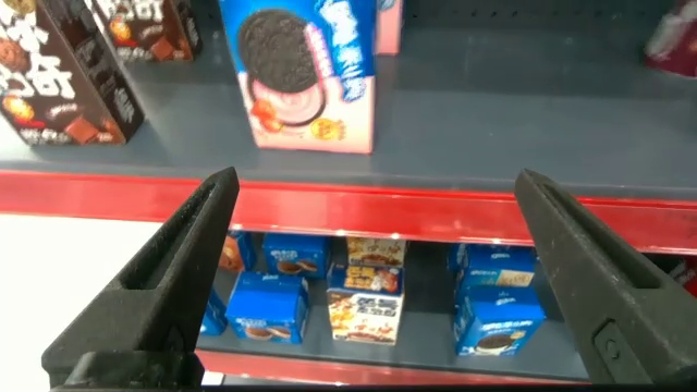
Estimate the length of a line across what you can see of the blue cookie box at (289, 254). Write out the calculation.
Physical span ≈ 11.5 cm
Edges: (264, 252), (328, 257)
Span in the image = sqrt((328 - 264)^2 + (257 - 252)^2) = 64 px
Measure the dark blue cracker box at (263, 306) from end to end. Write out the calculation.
Physical span ≈ 12.4 cm
Edges: (229, 303), (307, 311)
Span in the image = sqrt((307 - 229)^2 + (311 - 303)^2) = 78 px
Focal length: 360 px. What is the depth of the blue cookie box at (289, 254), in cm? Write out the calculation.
Distance = focal length * physical span / span in the image = 360 * 11.5 / 64 = 64.7 cm
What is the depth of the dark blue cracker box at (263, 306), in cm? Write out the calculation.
Distance = focal length * physical span / span in the image = 360 * 12.4 / 78 = 57.2 cm
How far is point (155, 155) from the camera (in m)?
0.297
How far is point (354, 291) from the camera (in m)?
0.490
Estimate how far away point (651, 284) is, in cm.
7.8
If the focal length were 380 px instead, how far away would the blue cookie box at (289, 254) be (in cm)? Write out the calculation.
Distance = focal length * physical span / span in the image = 380 * 11.5 / 64 = 68.3 cm
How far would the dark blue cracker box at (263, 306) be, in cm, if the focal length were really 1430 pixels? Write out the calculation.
Distance = focal length * physical span / span in the image = 1430 * 12.4 / 78 = 227.3 cm
